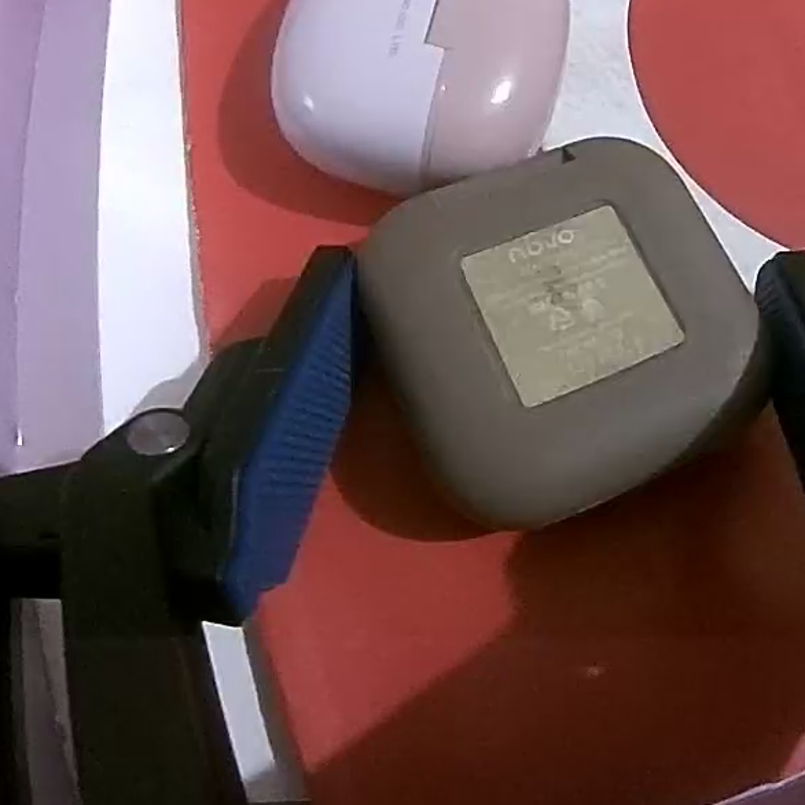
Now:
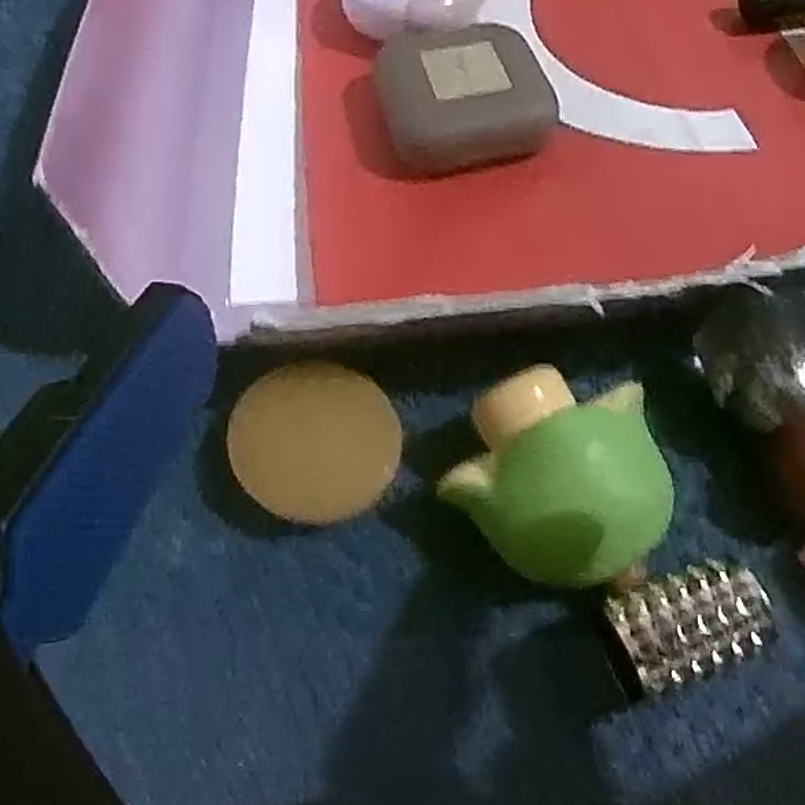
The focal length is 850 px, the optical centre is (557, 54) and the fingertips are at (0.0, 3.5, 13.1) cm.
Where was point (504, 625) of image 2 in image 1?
out of view
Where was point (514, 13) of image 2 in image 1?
[609, 80]
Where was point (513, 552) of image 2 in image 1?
out of view
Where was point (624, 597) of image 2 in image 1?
out of view
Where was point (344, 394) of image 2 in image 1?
out of view
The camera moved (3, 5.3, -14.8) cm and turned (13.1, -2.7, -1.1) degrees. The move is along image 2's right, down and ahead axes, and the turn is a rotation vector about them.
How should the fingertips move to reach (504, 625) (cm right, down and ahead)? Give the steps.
Same point in image 1: out of view, so can't triangulate
Estimated depth ≈ 14.9 cm
Right of the camera ≈ -1.1 cm
Down from the camera ≈ 12.0 cm
From the fingertips = (right, down, depth) - fingertips = (-1.1, 12.0, 14.9) - (0.0, 3.5, 13.1) = (-1.1, 8.5, 1.8) cm
Between the fingers? no
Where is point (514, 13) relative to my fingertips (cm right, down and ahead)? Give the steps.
Same point in image 1: (609, 80)
Lens distortion: small
With the camera's turn undone = (609, 80) rotated by (-13.1, 2.7, 1.1) degrees = (650, 281)
Shift in y = 281 - 13 = 268 px
Pixels from centre = 281 - 54 = 227 px
Depth = (focal length × move down - pixels from centre × move ahead) / shift = (850 × 5.3 - 227 × (-14.8)) / 268 = (4505 - (-3359.6)) / 268 = 7864.6 / 268 = 29.3 cm
Right of the camera = (x - centre x) × depth / focal length = (514 - 557) × 29.3 / 850 = -1.5 cm
Down from the camera = (y - centre y) × depth / focal length = (13 - 54) × 29.3 / 850 = -1.4 cm
From the fingertips = (right, down, depth) - fingertips = (-1.5, -1.4, 29.3) - (0.0, 3.5, 13.1) = (-1.5, -4.9, 16.2) cm
Between the fingers? no
